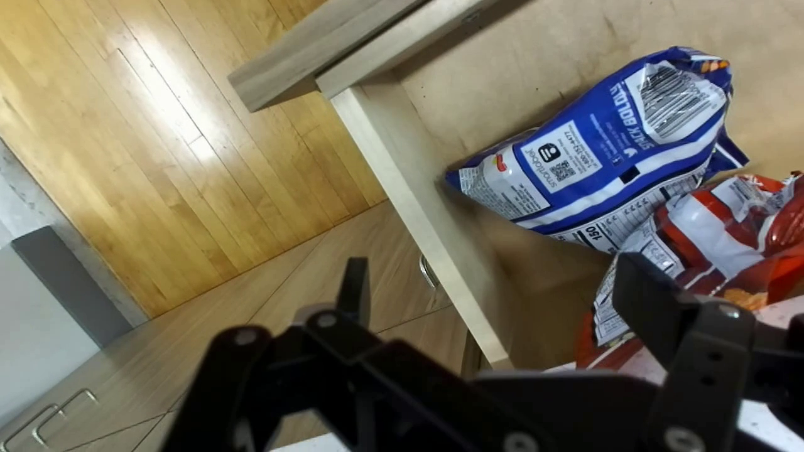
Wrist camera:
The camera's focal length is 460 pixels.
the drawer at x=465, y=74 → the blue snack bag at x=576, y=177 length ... 104 mm.
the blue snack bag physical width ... 73 mm.
